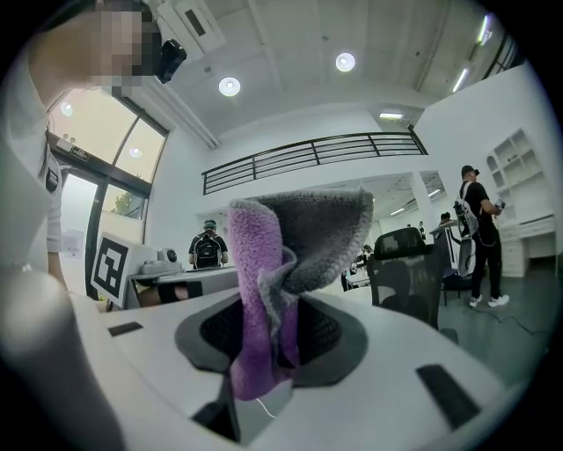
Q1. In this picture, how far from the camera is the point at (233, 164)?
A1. Approximately 3.00 m.

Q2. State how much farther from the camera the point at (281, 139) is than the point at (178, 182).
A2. Approximately 0.55 m.

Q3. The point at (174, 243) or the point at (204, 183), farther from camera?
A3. The point at (204, 183).

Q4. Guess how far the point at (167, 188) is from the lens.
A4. Approximately 2.14 m.

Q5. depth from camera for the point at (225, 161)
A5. Approximately 3.16 m.

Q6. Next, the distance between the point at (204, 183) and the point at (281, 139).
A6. Approximately 2.22 m.

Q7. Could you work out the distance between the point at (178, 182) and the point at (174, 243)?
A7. Approximately 1.29 m.

